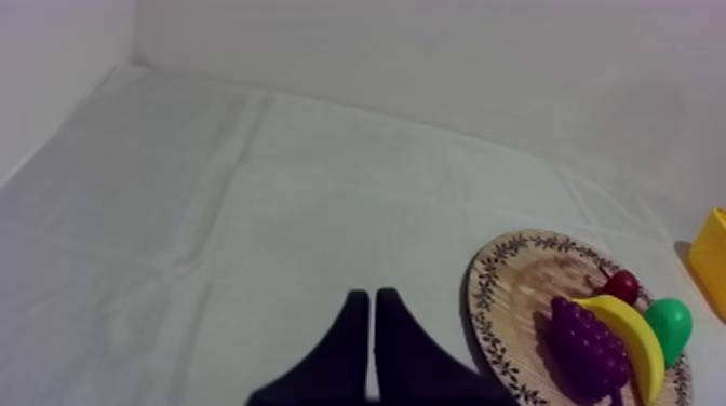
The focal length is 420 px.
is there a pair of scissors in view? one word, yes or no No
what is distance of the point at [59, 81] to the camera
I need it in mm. 420 mm
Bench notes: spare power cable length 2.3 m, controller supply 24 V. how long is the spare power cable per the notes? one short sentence The spare power cable is 2.3 m long.
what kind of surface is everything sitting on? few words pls White, cloth-like surface with creases
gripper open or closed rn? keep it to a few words Nearly closed, just a thin gap
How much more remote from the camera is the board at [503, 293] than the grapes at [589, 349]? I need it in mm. 95 mm
